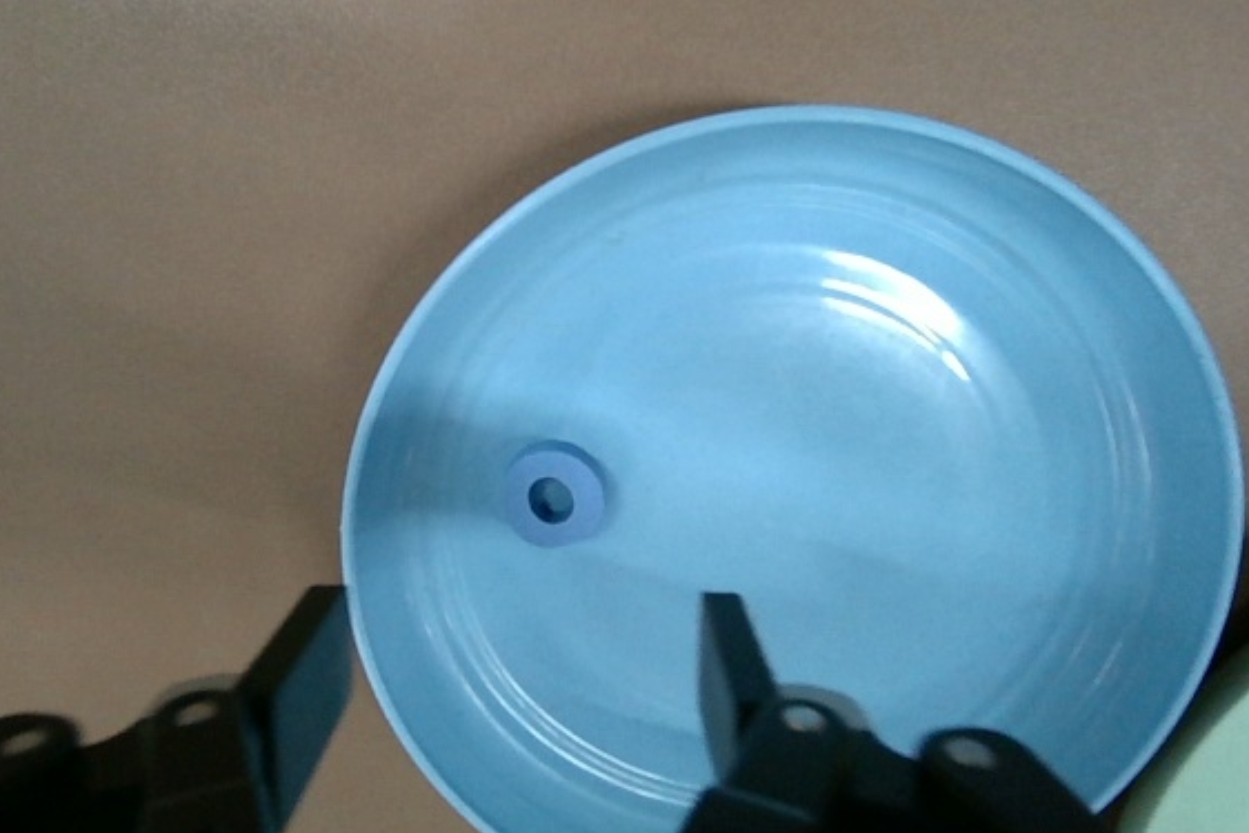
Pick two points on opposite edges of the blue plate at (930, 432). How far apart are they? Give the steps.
Physical span ≈ 18.9 cm
Edges: (343, 513), (1237, 431)
Span in pixels = √((1237 - 343)² + (513 - 431)²) = 898 px
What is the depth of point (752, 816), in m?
0.087
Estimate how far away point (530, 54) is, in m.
0.193
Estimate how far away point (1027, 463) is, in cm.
20.2
